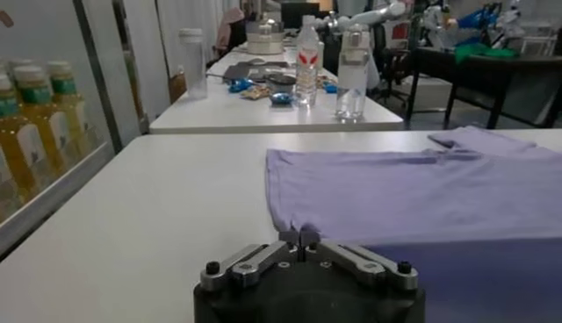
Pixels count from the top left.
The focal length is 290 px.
Query: Now determine: the spot at (x=120, y=132) or the spot at (x=255, y=204), which is farther from the camera?
Result: The spot at (x=120, y=132)
Query: What's the distance from my viewpoint to the spot at (x=394, y=55) in m? Round it.
Result: About 3.5 meters
Query: How far do you reckon the spot at (x=126, y=45) is from the spot at (x=394, y=55) in m? Round it.
Result: About 3.5 meters
